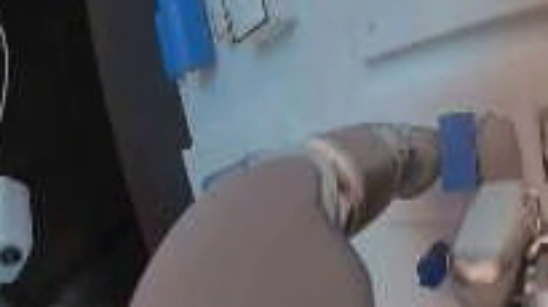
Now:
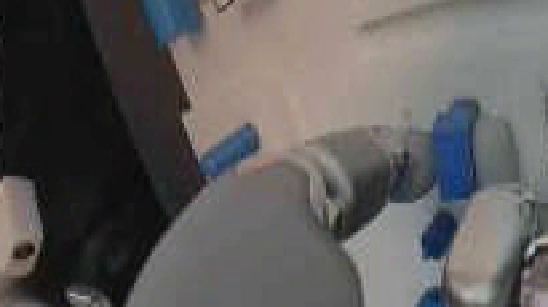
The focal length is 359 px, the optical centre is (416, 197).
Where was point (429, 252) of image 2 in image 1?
[425, 281]
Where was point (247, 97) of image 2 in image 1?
[252, 129]
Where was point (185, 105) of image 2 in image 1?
[187, 140]
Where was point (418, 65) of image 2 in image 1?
[421, 95]
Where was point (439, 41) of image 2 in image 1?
[442, 71]
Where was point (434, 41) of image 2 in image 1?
[437, 72]
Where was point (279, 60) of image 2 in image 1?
[288, 94]
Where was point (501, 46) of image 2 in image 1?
[497, 74]
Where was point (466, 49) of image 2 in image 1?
[466, 78]
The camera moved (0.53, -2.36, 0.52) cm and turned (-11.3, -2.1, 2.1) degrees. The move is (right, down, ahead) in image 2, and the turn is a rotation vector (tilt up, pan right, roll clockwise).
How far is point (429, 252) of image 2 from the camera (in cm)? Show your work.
Match in image 1: (425, 281)
Lens distortion: too large to triangulate
Depth ≈ 16.6 cm
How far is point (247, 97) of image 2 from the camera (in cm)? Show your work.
Match in image 1: (252, 129)
Lens distortion: too large to triangulate
Depth ≈ 21.4 cm
